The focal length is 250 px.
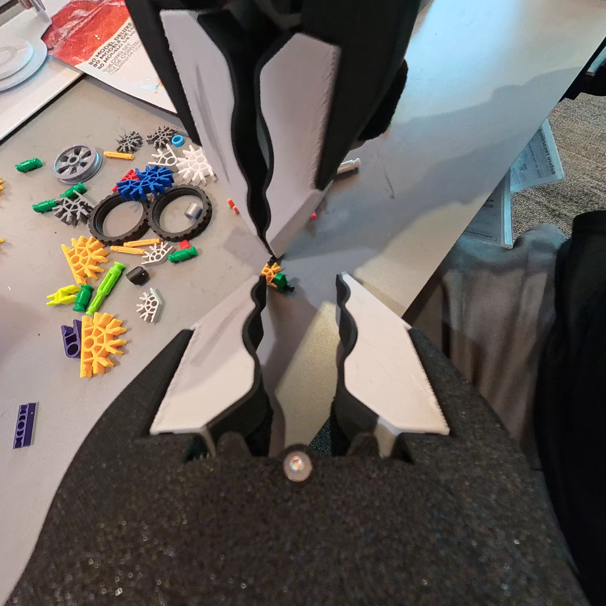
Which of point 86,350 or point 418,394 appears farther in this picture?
point 86,350

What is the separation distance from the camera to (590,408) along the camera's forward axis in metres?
0.157

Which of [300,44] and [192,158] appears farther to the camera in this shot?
[192,158]

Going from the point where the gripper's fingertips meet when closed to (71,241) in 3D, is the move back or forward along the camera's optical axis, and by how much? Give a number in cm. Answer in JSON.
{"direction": "forward", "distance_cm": 3.1}

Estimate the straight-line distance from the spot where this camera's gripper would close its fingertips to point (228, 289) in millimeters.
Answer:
47

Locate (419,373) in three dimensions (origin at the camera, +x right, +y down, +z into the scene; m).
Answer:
(0.035, 0.021, 0.076)

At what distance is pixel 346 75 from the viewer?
0.068 metres

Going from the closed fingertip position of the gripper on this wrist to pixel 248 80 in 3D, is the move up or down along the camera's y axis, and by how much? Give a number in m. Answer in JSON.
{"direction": "up", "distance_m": 0.062}

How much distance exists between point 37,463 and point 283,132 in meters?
0.204

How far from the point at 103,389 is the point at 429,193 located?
23.2 centimetres

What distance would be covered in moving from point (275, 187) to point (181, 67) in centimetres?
5.0

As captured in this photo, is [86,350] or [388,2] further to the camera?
[86,350]

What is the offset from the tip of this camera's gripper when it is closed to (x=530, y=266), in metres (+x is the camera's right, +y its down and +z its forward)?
(0.213, -0.019, 0.086)

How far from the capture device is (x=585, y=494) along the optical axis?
6.03 inches

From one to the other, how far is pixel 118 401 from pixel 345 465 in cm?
6.1

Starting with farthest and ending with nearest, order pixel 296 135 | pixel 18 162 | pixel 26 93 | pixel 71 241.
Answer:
pixel 26 93 → pixel 18 162 → pixel 71 241 → pixel 296 135

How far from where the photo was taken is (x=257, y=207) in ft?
0.417

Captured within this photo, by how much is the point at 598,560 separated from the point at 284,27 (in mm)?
292

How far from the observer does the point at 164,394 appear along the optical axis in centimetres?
7.0

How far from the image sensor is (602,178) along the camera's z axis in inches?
37.31

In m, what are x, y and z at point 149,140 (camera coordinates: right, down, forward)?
(-0.124, -0.131, 0.206)

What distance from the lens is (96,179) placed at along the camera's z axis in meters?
0.202

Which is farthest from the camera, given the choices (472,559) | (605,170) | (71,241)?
(605,170)

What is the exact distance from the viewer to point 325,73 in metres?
0.070

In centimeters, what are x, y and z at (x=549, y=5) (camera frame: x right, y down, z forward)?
(20.5, -24.7, 21.2)

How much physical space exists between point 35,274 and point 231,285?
14.3cm

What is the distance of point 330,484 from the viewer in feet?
0.159
